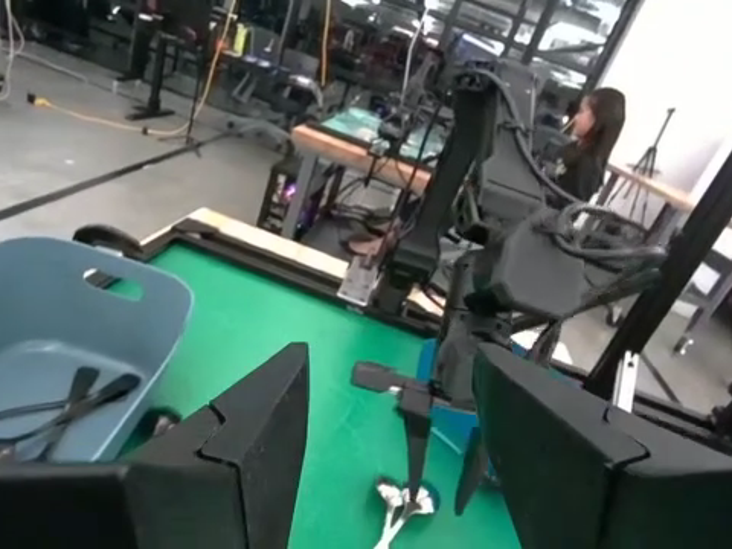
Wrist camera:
Q: What's the camera depth reading for the surface at (584,520)?
(A) 10.4 centimeters
(B) 6.7 centimeters
A: (B) 6.7 centimeters
Q: What distance separates the surface at (560,270) from the camera?
(A) 33.7 centimeters
(B) 16.4 centimeters
A: (A) 33.7 centimeters
Q: depth from camera for the surface at (417,182)
(A) 428.3 centimeters
(B) 202.7 centimeters
A: (B) 202.7 centimeters
Q: Tell me the distance from the viewpoint to the surface at (166,407).
(A) 47.8 centimeters
(B) 96.1 centimeters
(C) 193.4 centimeters
(D) 23.7 centimeters
A: (A) 47.8 centimeters
Q: Let me know the depth of the surface at (249,240).
(A) 130.2 centimeters
(B) 87.7 centimeters
A: (B) 87.7 centimeters
Q: How far away from the viewer does the surface at (272,99) sit?
(A) 177.8 centimeters
(B) 289.4 centimeters
(C) 766.2 centimeters
(D) 470.9 centimeters
A: (D) 470.9 centimeters
